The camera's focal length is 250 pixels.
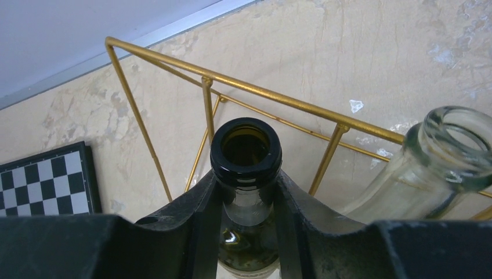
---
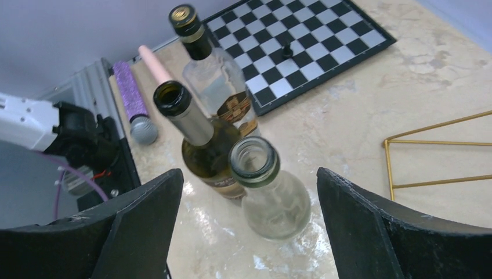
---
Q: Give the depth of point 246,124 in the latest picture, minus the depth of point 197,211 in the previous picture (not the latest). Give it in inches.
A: 13.1 inches
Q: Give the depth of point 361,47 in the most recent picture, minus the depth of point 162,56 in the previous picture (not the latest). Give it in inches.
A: 13.5 inches
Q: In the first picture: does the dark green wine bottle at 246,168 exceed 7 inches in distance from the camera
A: no
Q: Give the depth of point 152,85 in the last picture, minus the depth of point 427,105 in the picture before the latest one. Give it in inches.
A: 11.5 inches
